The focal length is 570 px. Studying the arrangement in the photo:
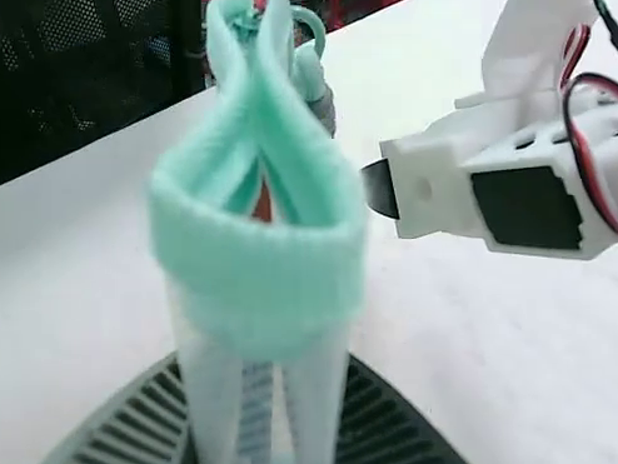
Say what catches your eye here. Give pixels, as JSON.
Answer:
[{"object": "mint-green pouch", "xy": [258, 244]}]

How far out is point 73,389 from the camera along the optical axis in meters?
0.294

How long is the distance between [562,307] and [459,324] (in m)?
0.054

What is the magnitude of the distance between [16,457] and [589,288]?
30.4 centimetres

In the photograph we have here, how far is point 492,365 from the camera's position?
28.7cm

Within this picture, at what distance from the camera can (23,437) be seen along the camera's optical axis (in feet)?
0.919

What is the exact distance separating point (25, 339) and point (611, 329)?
0.310m

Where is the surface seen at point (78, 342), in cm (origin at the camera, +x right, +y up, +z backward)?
(-12.8, -6.1, -31.0)

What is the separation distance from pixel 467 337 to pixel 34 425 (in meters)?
0.224

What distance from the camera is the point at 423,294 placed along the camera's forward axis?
12.35 inches

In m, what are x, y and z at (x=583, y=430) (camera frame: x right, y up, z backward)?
(0.123, -0.089, -0.268)

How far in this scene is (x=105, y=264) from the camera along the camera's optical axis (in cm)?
34.1

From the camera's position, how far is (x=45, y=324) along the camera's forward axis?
31.8cm

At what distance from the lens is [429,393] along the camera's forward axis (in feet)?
0.922

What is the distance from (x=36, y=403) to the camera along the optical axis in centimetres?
29.0
